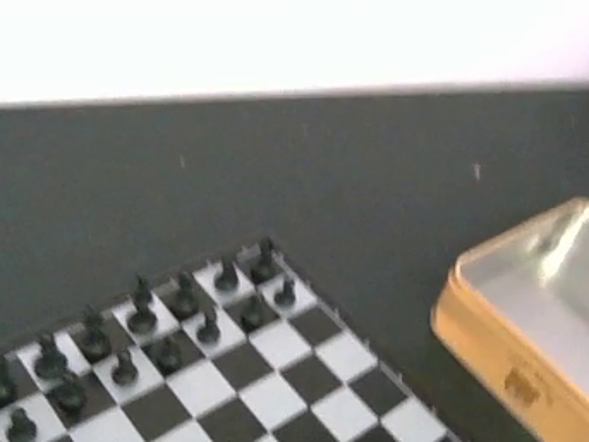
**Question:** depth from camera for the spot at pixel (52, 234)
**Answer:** ~50.2 cm

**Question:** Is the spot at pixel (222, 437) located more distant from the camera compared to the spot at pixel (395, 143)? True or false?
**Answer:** false

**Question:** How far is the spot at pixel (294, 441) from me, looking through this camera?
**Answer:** ~39.2 cm

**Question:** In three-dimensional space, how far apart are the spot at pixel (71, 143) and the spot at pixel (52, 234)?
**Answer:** ~11.4 cm

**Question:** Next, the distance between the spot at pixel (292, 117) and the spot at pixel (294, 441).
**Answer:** ~36.9 cm

